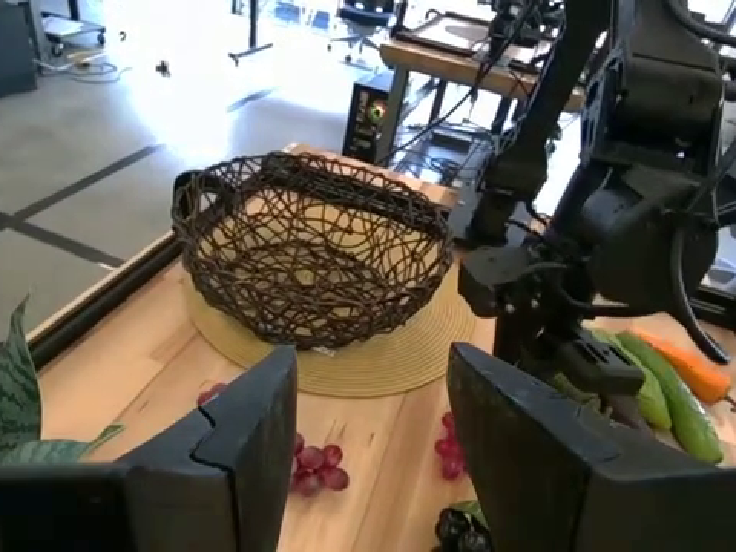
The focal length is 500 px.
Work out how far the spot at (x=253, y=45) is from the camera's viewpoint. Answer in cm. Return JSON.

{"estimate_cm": 440.9}

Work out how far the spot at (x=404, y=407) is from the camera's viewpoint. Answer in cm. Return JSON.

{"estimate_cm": 49.8}

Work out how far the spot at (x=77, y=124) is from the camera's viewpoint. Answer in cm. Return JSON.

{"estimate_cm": 273.1}

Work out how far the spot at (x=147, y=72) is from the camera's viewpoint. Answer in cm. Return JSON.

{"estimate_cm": 366.5}

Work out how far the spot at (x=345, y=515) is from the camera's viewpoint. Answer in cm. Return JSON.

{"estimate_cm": 39.4}

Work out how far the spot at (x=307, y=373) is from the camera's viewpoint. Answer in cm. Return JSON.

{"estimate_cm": 50.5}

